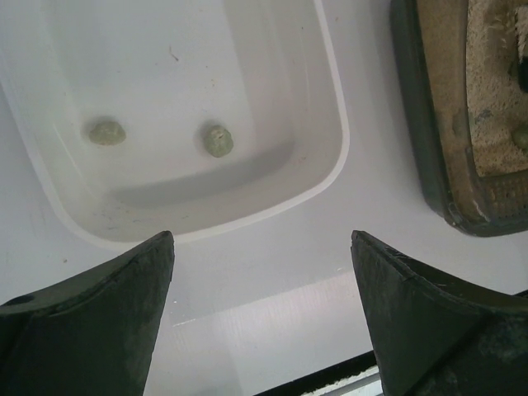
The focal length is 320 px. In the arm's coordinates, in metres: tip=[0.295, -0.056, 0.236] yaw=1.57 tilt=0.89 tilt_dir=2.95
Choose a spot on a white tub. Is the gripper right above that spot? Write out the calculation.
White tub: at (330, 157)
Spot straight below the gripper: (228, 217)
Error right in the image ≈ 0.105 m
Error up in the image ≈ 0.057 m
Image right, in the arm's axes = (cos(yaw), sin(yaw)) = (cos(1.57), sin(1.57)) = (0.001, 1.000)
Image up, in the arm's axes = (-sin(yaw), cos(yaw)) = (-1.000, 0.001)
Move = error right * image right + error up * image up = 0.105 * (0.001, 1.000) + 0.057 * (-1.000, 0.001) = (-0.057, 0.105) m
Target = tip + move = (0.295, -0.056) + (-0.057, 0.105) = (0.238, 0.049) m
Distance to move = sqrt((-0.057)^2 + 0.105^2) = 0.119 m
Lined up (within 0.02 m)? 0.119 >= 0.02, so no
